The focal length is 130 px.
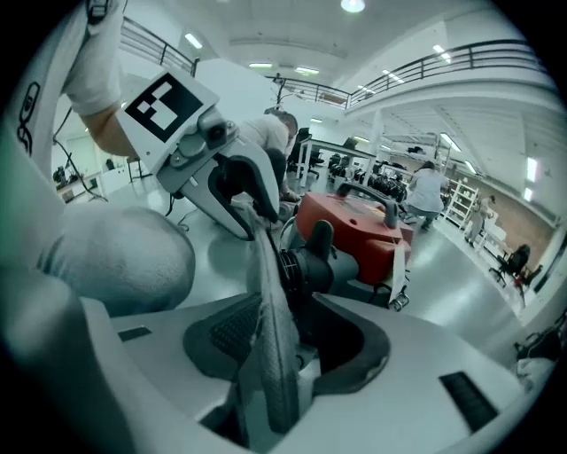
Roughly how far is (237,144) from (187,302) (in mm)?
591

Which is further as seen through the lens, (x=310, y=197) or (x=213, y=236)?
(x=213, y=236)

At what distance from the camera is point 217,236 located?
0.789 metres

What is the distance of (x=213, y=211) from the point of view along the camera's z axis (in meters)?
0.133

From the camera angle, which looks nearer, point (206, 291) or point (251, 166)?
point (251, 166)

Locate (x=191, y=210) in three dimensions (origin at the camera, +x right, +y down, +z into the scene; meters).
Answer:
(-0.803, -0.148, 1.019)

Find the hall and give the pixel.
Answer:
(430,191)

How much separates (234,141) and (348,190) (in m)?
0.243

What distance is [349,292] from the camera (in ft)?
0.566

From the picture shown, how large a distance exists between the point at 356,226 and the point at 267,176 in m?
0.128

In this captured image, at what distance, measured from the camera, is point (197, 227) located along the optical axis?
0.835 m

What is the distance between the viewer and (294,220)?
0.283 meters

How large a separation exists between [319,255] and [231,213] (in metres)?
0.116

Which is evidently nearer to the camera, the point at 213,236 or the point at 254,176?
the point at 254,176

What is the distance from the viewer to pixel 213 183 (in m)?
0.132

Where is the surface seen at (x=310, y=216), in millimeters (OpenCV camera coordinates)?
(42, -18, 213)

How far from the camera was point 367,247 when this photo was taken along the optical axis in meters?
0.160

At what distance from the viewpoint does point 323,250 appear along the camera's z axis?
0.155 metres

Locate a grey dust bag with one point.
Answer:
(270, 302)
